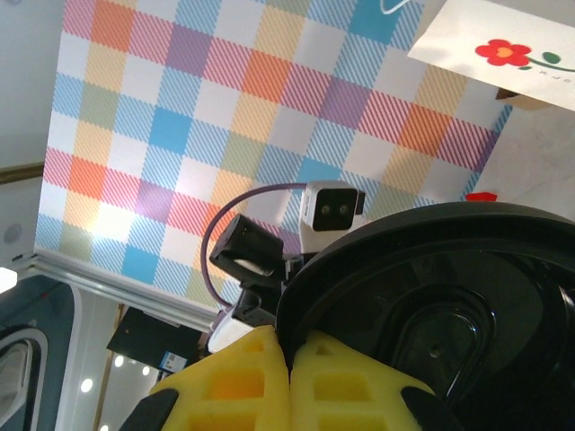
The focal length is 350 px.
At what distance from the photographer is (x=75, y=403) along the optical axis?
4.108 meters

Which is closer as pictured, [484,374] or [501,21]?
[484,374]

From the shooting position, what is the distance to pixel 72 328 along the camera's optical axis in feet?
11.604

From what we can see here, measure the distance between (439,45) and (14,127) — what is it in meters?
2.412

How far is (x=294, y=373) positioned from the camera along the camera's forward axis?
2.68 inches

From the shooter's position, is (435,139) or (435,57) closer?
(435,57)

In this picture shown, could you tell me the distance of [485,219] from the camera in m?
0.068

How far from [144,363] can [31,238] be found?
6.794 ft

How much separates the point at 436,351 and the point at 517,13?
0.239m

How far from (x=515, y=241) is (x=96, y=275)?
3.336 feet

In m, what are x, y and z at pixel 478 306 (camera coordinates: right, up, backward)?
(0.050, -0.023, -0.091)

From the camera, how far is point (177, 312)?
2.978 feet

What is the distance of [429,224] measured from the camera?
0.070m

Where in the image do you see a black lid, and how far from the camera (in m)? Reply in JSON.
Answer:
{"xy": [431, 296], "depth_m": 0.090}

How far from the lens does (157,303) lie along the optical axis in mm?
913

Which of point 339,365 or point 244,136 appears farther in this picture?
point 244,136

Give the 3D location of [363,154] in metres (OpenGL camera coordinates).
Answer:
(0.172, 0.133, -0.761)

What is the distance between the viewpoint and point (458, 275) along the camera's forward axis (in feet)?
0.285
